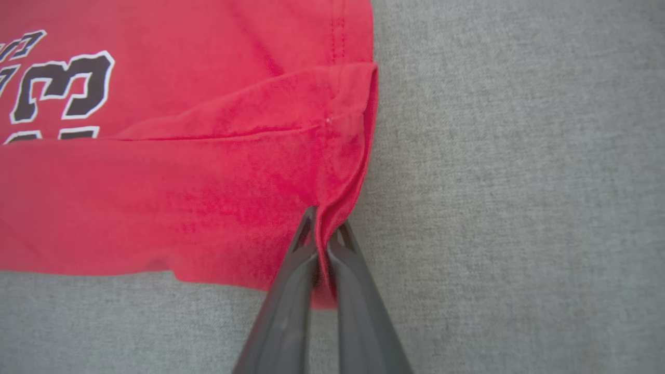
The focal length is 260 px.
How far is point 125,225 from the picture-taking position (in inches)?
4.46

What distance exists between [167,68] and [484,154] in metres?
0.151

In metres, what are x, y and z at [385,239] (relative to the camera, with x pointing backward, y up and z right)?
(-0.095, -0.020, 0.020)

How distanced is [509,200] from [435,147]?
0.106 feet

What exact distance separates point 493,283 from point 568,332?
0.029 m

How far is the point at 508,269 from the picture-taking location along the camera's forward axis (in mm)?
88

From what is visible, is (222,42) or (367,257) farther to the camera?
(222,42)

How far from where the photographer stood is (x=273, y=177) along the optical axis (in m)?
0.104

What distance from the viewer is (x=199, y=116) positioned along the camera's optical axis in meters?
0.113

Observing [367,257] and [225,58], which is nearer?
[367,257]

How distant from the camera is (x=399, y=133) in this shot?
0.333 feet

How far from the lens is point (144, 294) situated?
10.7 centimetres

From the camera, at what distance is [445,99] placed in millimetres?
101

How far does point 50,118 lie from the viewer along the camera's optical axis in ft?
0.439

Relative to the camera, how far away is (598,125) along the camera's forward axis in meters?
0.091

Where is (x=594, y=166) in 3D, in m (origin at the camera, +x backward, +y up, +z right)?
(-0.089, 0.007, 0.095)

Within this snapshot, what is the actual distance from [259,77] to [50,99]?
130 millimetres

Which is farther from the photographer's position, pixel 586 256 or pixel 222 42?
pixel 222 42

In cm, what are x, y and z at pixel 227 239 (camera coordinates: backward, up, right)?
(-10.4, -2.2, -4.3)

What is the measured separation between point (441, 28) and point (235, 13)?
0.097m

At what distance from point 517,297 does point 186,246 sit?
12.9 cm
